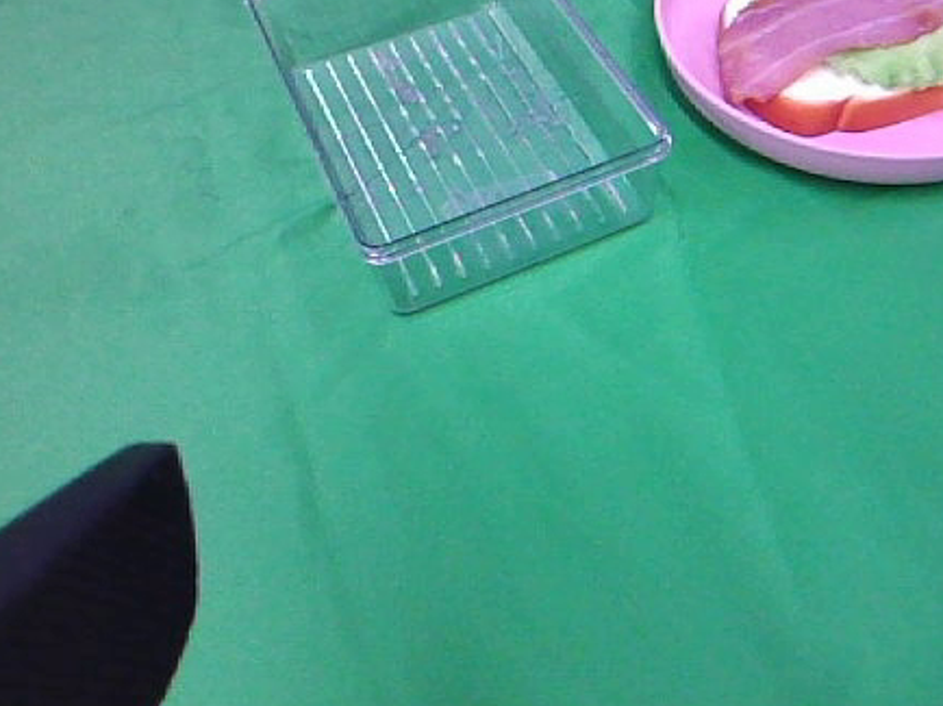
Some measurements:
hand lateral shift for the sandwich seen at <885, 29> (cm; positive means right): 15
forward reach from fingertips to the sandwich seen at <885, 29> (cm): 40
